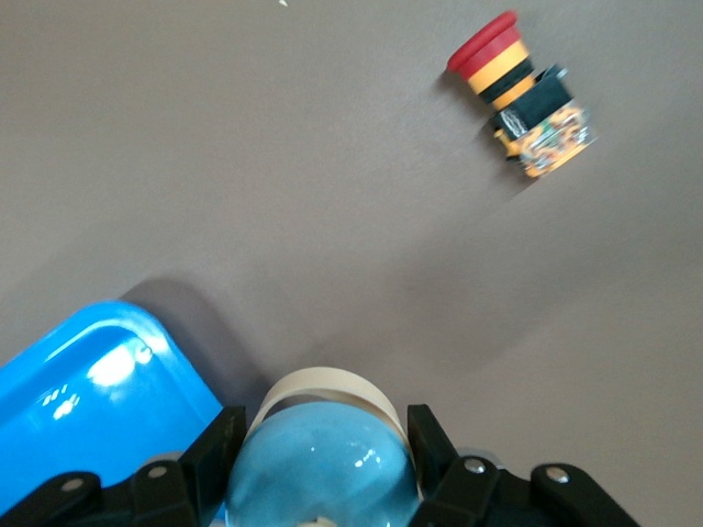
0.2 metres: is the light-blue bell at (323, 467) farther than that from the camera?
=> no
Which one's nearer, the point at (46, 89) or the red-capped push button at (516, 93)?
=> the red-capped push button at (516, 93)
Please compute the straight-line distance between the red-capped push button at (516, 93) and the light-blue bell at (323, 467).
=> 0.189 metres
